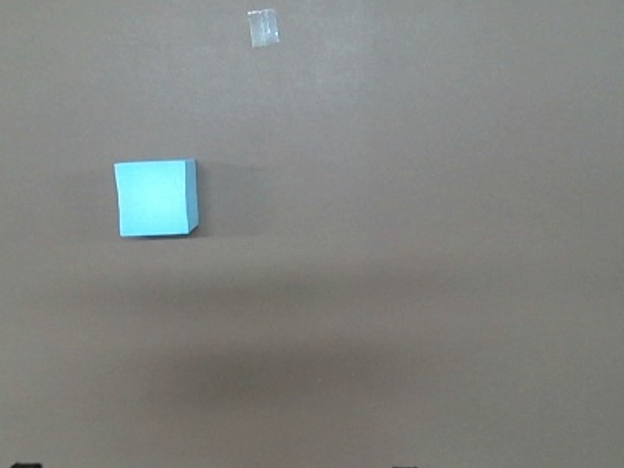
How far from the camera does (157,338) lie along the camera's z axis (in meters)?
0.564

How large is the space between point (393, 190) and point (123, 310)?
11.10 inches

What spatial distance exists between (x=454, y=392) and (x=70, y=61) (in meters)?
0.479

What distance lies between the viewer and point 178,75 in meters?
0.524

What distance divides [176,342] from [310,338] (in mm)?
131

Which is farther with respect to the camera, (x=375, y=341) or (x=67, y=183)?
(x=375, y=341)

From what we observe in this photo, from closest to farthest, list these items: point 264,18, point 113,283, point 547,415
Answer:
point 264,18 < point 113,283 < point 547,415

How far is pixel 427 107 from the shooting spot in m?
0.539

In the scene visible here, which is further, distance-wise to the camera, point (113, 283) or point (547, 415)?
point (547, 415)

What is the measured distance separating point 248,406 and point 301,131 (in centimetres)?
27.3

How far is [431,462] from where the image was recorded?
0.597 m

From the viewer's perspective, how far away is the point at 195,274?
1.822 ft

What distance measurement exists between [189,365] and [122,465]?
0.436ft

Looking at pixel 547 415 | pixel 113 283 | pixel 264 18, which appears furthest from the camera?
pixel 547 415

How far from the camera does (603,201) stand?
0.561 meters

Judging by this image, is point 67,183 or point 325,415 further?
point 325,415

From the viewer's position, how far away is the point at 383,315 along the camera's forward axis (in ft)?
1.870

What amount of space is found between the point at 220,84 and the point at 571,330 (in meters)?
0.403

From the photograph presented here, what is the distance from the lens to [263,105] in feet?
1.746

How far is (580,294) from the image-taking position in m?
0.575

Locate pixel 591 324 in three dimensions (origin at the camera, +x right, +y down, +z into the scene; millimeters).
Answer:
(264, 87, 581)

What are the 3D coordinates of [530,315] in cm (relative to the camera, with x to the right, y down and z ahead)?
(20.6, 7.8, 57.7)

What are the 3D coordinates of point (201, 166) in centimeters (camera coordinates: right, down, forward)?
(-10.3, -6.2, 53.9)
